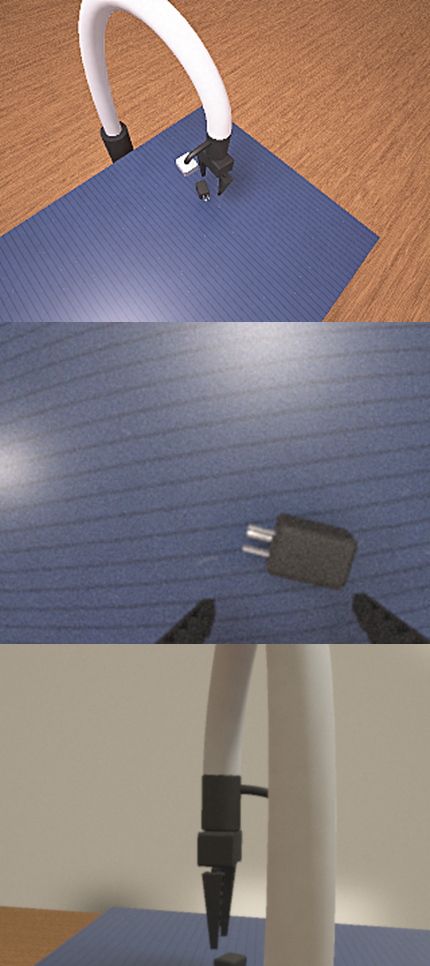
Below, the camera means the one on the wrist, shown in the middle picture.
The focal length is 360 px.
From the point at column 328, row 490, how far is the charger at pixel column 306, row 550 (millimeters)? About 47 millimeters.
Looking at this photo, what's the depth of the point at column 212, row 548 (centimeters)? 22.7 centimeters, roughly.
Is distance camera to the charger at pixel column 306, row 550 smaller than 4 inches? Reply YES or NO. NO.
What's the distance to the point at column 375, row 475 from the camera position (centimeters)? Roughly 20.7 centimeters from the viewpoint.
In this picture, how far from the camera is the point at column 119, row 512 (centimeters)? About 23.5 centimeters.
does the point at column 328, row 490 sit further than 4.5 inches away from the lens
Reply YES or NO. YES.
